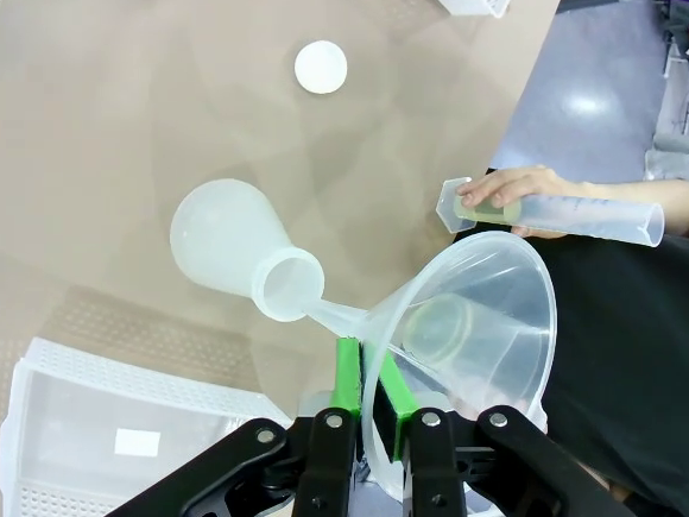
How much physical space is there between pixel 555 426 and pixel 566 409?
0.103 feet

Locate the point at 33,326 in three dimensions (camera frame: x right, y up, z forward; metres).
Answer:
(-0.290, -0.063, 0.324)

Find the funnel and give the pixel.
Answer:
(478, 313)

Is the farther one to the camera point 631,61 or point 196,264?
point 631,61

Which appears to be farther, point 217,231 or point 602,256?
point 602,256

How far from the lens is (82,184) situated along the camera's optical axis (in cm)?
32.4

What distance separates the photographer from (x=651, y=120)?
260.0 centimetres

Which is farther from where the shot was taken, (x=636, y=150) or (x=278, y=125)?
(x=636, y=150)

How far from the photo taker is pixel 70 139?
30.8 centimetres

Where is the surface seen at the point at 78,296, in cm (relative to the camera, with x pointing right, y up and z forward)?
(-24.5, -3.5, 34.4)

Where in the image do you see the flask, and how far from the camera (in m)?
[234,241], 0.300 m

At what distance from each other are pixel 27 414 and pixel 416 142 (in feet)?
1.741

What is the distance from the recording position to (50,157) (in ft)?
0.992

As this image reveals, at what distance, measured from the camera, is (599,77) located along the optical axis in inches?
82.68

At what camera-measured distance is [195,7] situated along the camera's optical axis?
331mm

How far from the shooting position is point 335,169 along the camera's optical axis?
0.452 metres

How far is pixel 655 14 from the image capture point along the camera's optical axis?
2353 mm

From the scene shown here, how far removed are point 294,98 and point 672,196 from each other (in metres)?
0.490

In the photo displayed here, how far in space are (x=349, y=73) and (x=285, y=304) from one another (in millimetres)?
281
